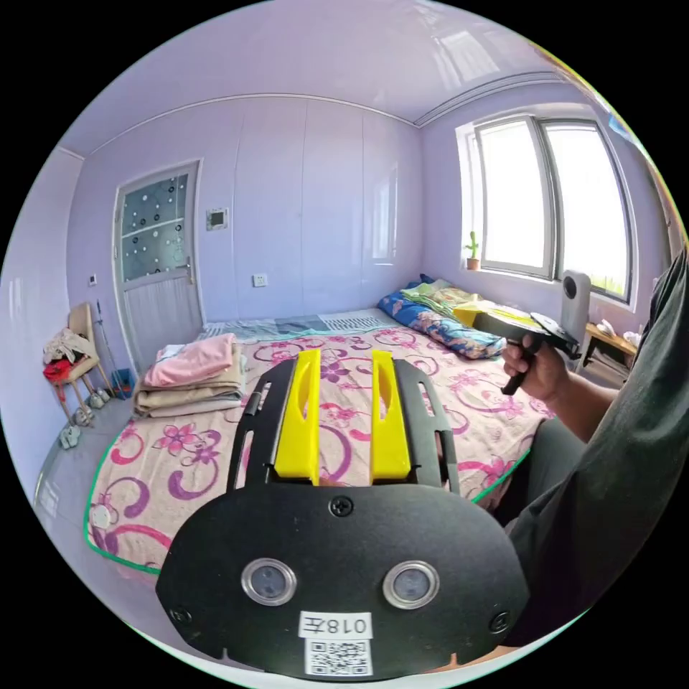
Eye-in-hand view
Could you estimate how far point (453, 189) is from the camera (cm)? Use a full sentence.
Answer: Seen from the camera, point (453, 189) lies at a depth of 147 centimetres.
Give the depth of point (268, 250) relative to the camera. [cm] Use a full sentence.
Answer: Looking through the camera, point (268, 250) is about 157 centimetres away.
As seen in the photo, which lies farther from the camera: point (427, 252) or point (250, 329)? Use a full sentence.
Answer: As for point (427, 252) and point (250, 329), the farther away is point (427, 252).
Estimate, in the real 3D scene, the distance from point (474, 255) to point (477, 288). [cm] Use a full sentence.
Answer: Between point (474, 255) and point (477, 288), the distance is 36 centimetres.
